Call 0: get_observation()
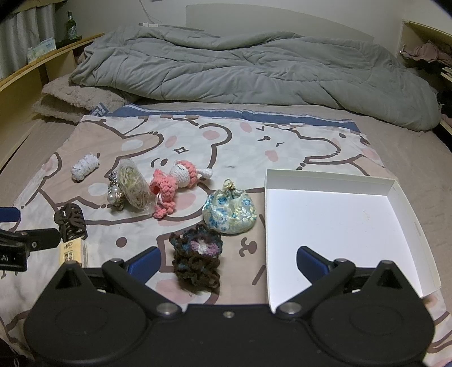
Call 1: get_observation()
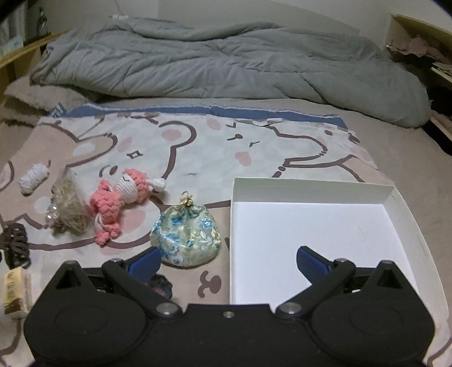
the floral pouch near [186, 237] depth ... 252 mm.
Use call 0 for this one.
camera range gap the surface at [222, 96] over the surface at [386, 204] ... 327 mm.
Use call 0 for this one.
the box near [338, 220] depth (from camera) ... 358 mm.
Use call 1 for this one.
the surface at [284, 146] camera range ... 442 mm.
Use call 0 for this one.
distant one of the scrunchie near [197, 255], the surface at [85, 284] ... The scrunchie near [197, 255].
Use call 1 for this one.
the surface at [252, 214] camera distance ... 312 mm.
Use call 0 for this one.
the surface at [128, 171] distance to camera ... 348 mm.
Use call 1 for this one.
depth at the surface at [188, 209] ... 284 mm.
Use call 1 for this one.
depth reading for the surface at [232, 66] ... 611 mm.
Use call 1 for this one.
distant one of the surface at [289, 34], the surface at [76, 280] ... The surface at [289, 34].
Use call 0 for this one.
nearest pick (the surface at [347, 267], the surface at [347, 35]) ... The surface at [347, 267].
